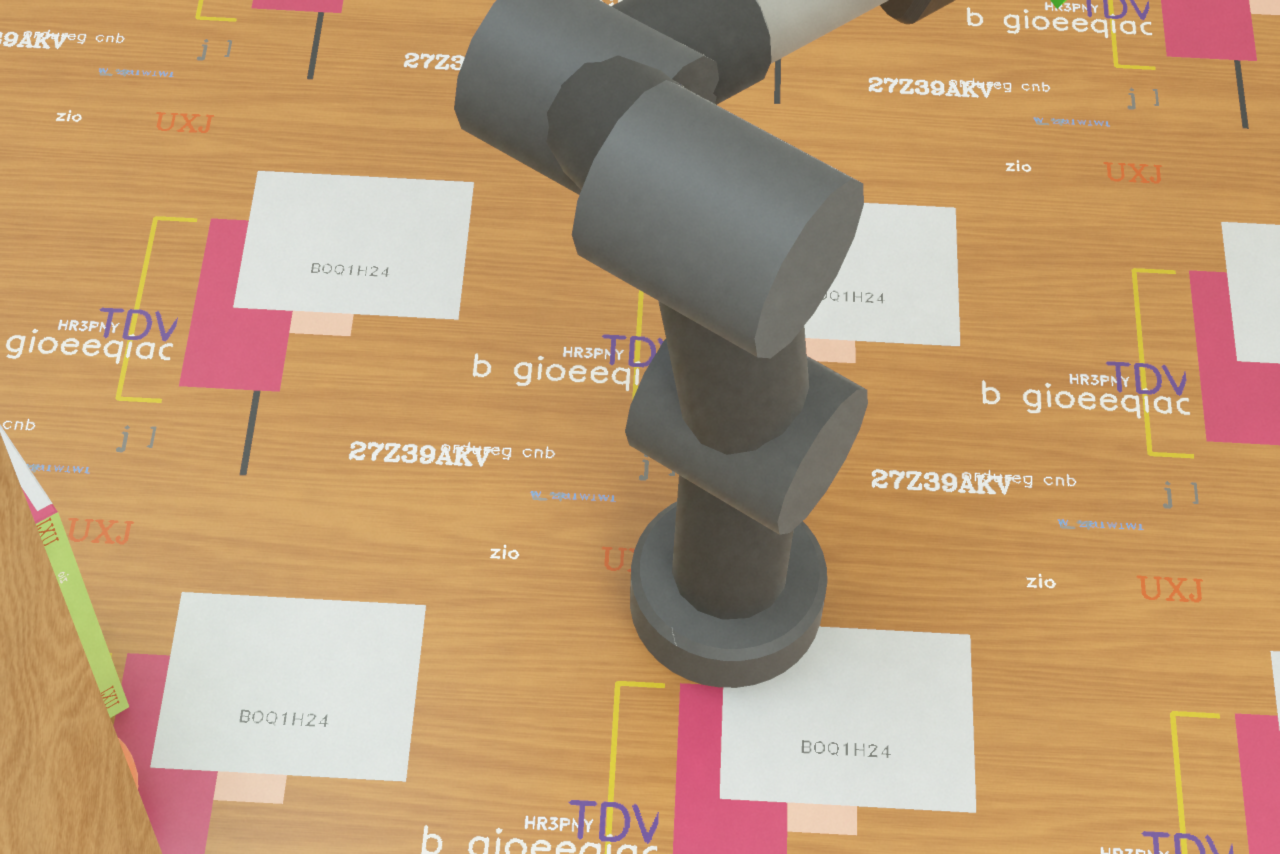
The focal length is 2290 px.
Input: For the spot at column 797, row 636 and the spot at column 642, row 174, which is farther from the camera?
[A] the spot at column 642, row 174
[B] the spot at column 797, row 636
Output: B
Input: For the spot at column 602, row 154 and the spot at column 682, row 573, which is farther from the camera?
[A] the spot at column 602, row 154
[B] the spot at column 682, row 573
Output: B
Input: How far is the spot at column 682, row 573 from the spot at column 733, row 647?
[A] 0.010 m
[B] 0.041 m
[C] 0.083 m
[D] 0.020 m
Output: B
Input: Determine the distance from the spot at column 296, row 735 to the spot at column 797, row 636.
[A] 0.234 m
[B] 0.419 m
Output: A
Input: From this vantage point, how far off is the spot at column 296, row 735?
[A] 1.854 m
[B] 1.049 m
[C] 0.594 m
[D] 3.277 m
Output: B
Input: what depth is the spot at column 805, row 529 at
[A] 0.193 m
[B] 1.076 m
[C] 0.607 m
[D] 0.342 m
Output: B
